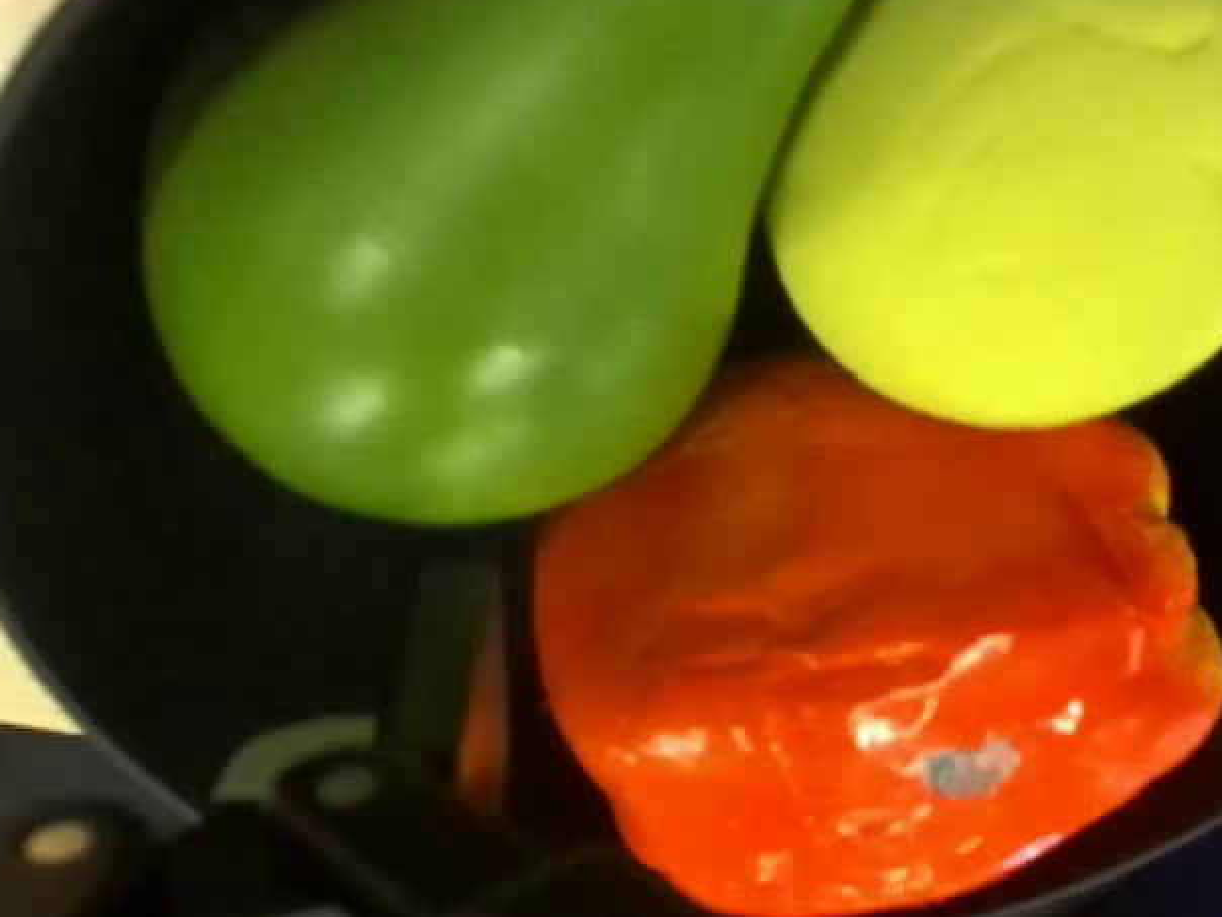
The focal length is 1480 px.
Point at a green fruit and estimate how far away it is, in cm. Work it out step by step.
Position in the image: (460, 185)
Edges: (271, 47), (751, 232)
Span in pixels = sqrt((751 - 271)^2 + (232 - 47)^2) = 514 px
Real span: about 4.9 cm
Distance = focal length * real span / span in pixels = 1480 * 4.9 / 514 = 14.1 cm
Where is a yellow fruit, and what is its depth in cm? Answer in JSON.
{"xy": [1044, 191], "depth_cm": 14.3}
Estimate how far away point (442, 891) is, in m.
0.10
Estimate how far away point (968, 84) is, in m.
0.14
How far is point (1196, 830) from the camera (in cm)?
19.7
